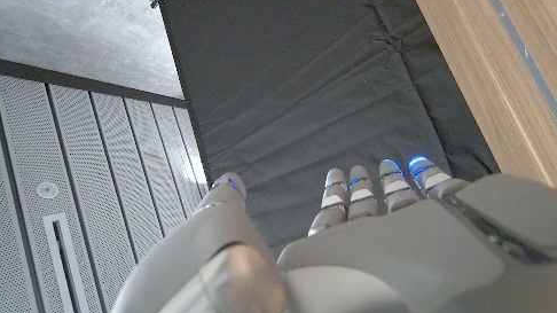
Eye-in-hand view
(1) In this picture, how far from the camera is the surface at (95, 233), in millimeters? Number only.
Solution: 1261
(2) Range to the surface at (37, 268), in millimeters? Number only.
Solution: 1047
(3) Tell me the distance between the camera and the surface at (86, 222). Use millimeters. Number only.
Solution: 1242
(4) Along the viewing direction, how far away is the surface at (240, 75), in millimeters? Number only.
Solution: 937
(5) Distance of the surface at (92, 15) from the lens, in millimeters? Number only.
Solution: 1160
